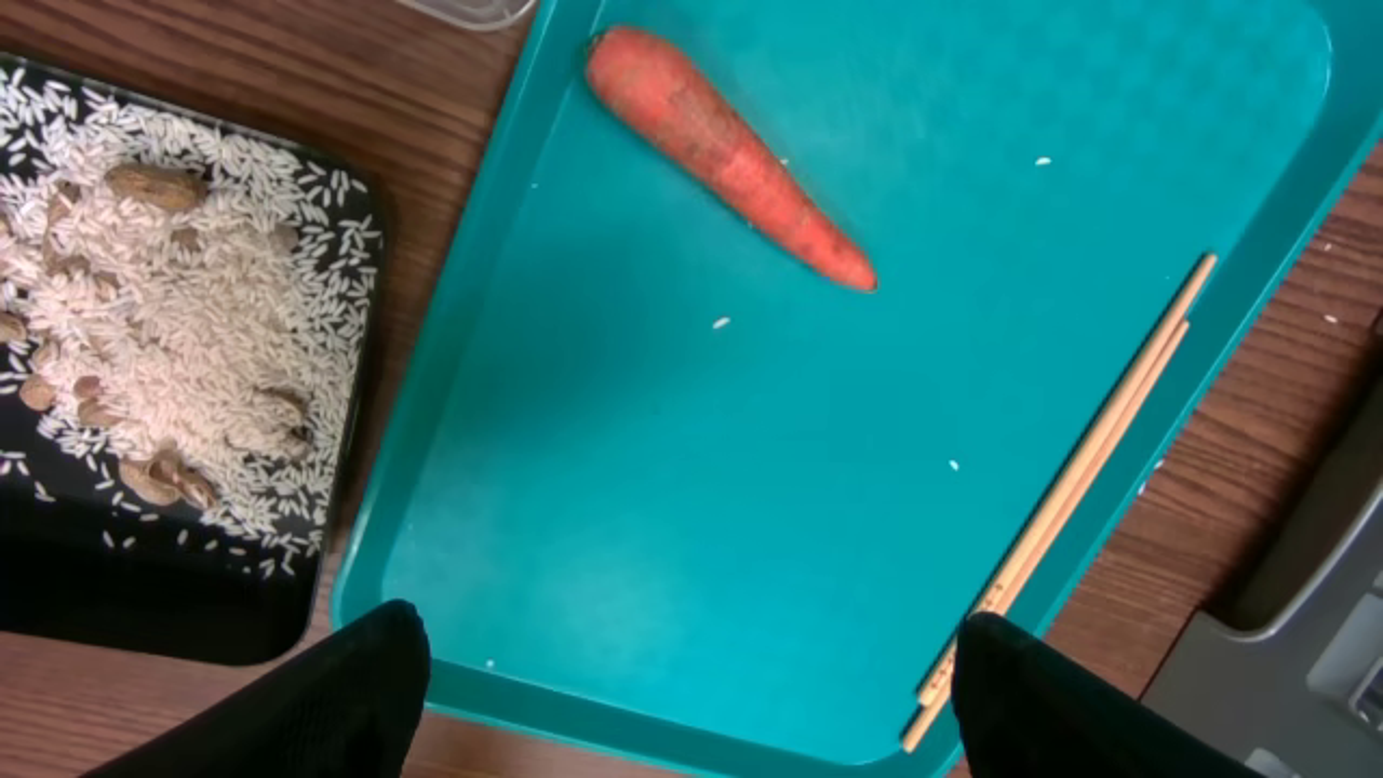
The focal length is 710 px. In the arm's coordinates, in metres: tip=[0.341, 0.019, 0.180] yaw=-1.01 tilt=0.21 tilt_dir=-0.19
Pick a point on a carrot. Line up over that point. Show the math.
Carrot: at (651, 85)
Spot straight below the gripper: (623, 334)
Gap right in the image ≈ 0.008 m
Gap up in the image ≈ 0.086 m
Image right, in the arm's axes = (cos(yaw), sin(yaw)) = (cos(-1.01), sin(-1.01)) = (0.532, -0.847)
Image up, in the arm's axes = (-sin(yaw), cos(yaw)) = (0.847, 0.532)
Move = gap right · image right + gap up · image up = 0.008 · (0.532, -0.847) + 0.086 · (0.847, 0.532) = (0.077, 0.039) m
New position = tip + move = (0.341, 0.019) + (0.077, 0.039) = (0.418, 0.058) m
Length of the move = √(0.077² + 0.039²) = 0.086 m
Lined up before the move (within 0.02 m)? 0.086 ≥ 0.02, so no
